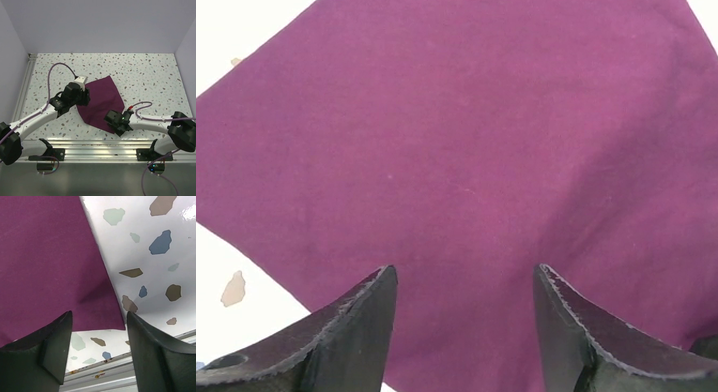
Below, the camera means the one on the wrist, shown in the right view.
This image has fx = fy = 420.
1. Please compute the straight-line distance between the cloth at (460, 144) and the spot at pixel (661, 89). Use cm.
13.1
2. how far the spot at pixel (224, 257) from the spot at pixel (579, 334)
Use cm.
24.5
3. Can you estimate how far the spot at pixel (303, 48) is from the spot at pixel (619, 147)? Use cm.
18.3
